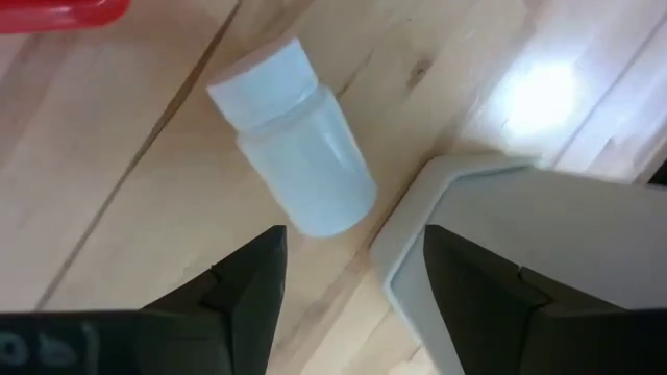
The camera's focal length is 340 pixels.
> Is it point [561, 263] or point [400, 295] that's farther from the camera? Tell me briefly.
Looks like point [400, 295].
> What's the spatial distance between point [239, 35] and point [570, 15]? Tell me briefly.
That's roughly 19.2 cm.
> What's the range from the camera to point [85, 172]? Tell me briefly.
12.4 cm or so.
